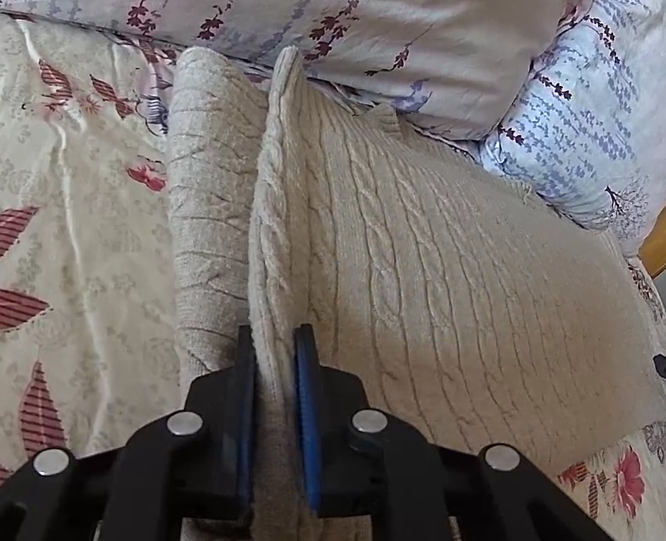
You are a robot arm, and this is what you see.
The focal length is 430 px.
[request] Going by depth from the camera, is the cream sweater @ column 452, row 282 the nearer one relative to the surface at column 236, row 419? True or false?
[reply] false
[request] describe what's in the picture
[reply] A black two-finger gripper is at a fold of a beige cable-knit garment lying on a floral bedspread, with patterned pillows behind it.
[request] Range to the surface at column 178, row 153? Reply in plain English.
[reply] Along the camera's viewing axis, the surface at column 178, row 153 is 14 cm out.
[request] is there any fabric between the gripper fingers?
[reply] Yes, a fold of beige knit fabric is between them.
